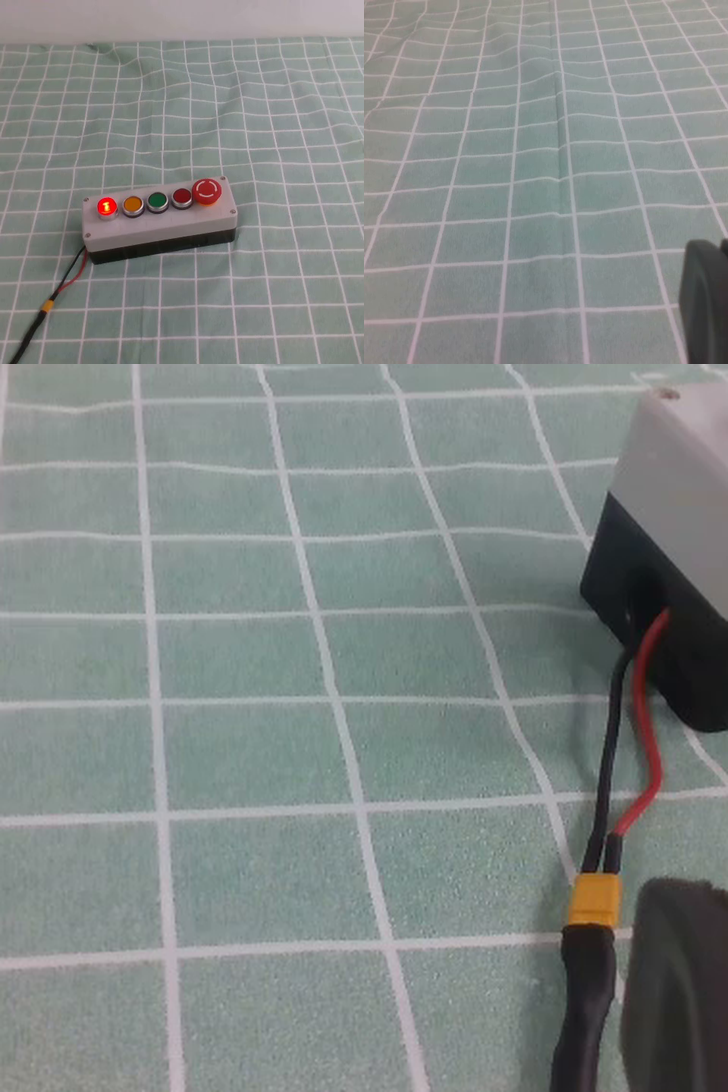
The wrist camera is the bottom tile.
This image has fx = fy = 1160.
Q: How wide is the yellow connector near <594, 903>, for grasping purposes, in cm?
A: Maybe 1.0 cm.
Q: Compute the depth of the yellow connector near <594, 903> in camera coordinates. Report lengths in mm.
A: About 260 mm.
